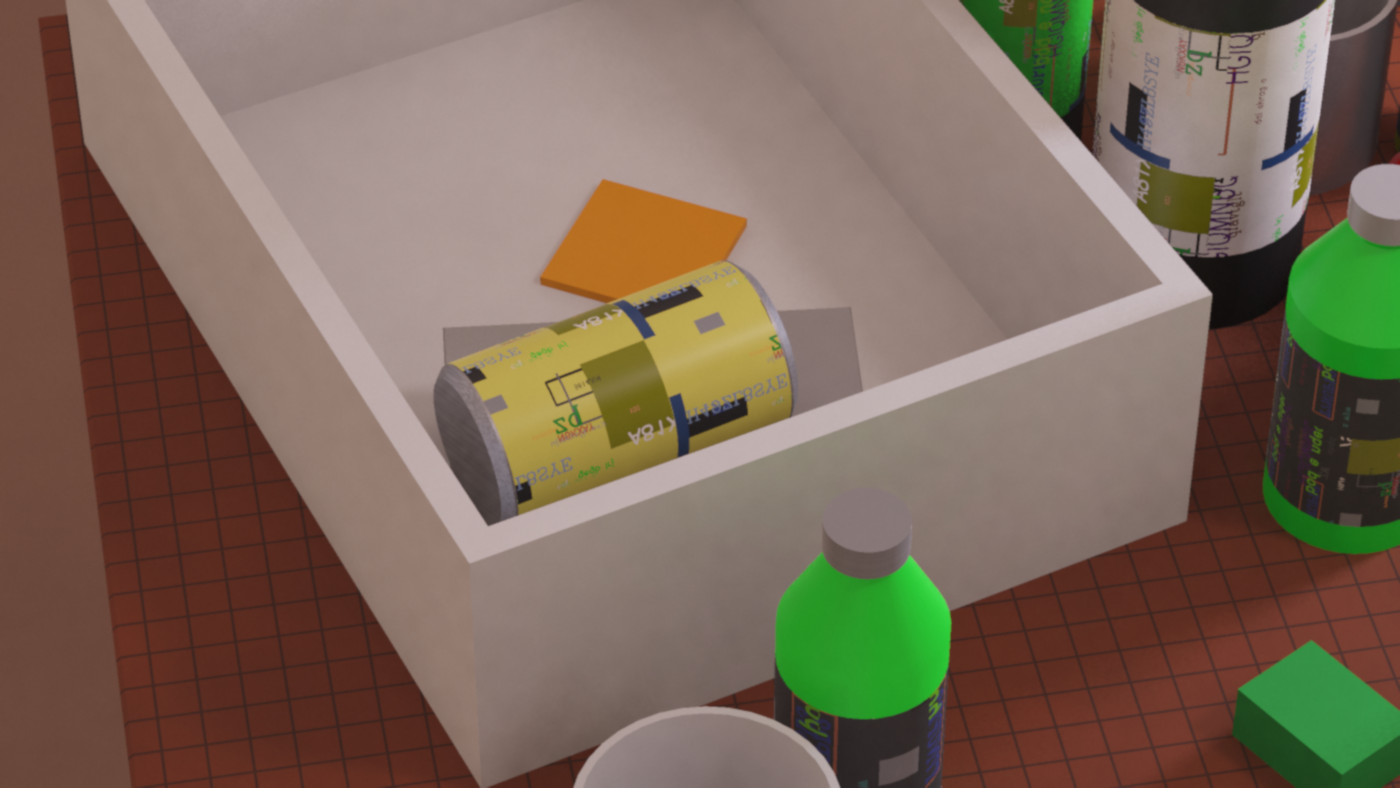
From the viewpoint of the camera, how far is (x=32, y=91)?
303.1 centimetres

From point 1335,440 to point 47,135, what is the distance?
154.6cm

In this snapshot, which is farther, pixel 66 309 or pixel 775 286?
pixel 66 309

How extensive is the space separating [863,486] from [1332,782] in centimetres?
19.9

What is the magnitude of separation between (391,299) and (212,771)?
254 millimetres

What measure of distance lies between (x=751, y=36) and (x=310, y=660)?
0.398m

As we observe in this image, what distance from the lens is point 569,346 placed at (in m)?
1.579

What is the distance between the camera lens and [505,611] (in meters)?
1.524

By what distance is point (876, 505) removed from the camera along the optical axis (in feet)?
4.776

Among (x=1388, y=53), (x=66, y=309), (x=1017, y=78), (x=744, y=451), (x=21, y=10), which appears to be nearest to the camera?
(x=744, y=451)

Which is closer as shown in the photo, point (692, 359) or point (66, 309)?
point (692, 359)

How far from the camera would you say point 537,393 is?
1566mm

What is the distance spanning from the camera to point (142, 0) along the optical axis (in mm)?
1716

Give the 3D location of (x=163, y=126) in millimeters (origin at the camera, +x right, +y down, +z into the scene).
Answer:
(-210, -105, 1698)

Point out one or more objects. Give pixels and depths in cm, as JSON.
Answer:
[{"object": "tile", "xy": [637, 243], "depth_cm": 178.1}]

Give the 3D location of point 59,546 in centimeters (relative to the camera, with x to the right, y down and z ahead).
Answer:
(-40.1, 9.5, 271.9)

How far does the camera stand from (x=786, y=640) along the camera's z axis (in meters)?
1.477

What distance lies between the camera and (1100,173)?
1.643m
